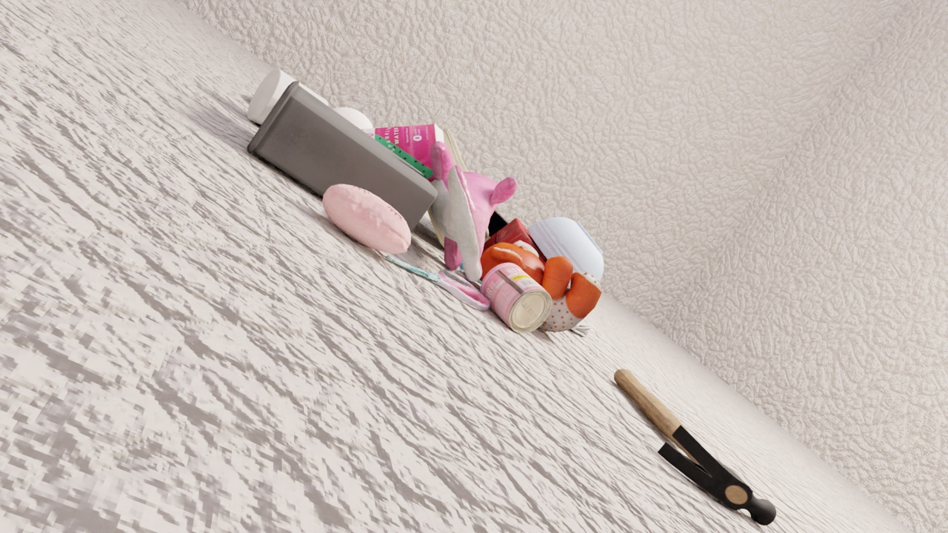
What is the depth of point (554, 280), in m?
0.94
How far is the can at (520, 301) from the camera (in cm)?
88.6
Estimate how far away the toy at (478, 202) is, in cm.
94.8
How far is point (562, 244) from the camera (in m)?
1.07
